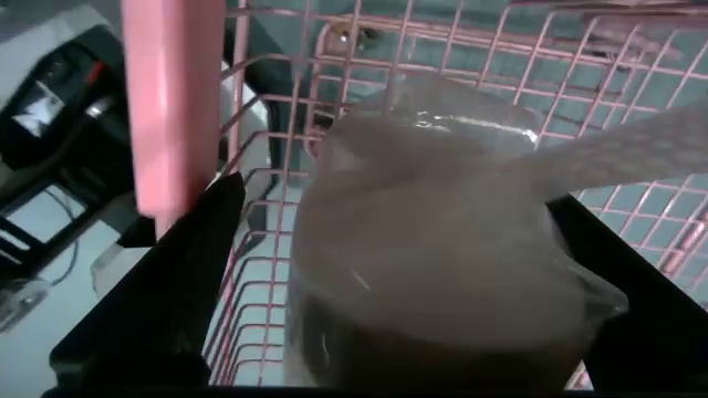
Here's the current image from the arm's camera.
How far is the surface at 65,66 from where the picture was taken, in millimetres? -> 552 millimetres
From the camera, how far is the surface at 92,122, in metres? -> 0.596 metres
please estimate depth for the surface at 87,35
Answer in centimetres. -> 52.5 centimetres
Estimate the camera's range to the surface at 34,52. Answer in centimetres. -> 53.5 centimetres
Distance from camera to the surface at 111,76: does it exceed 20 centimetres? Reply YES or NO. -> YES
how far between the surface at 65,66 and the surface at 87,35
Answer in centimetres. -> 6.8 centimetres
